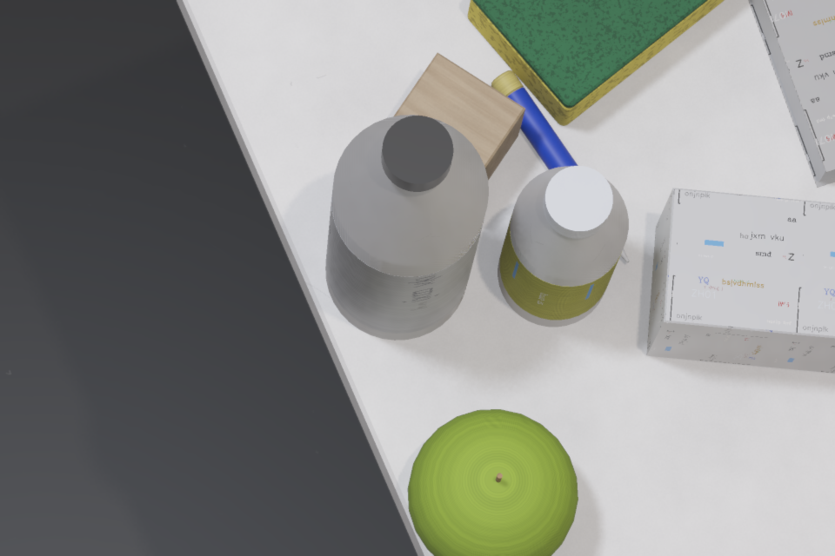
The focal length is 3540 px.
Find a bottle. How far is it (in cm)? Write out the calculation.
Position in the image: (562, 246)
Edges: (508, 224), (615, 267)
Size in pixels = sqrt((615 - 508)^2 + (267 - 224)^2) = 115 px
Real size: about 5.2 cm
Depth = focal length * real size / size in pixels = 3540 * 5.2 / 115 = 160.1 cm
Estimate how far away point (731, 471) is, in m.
1.677
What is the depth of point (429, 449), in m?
1.618
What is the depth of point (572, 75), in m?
1.681
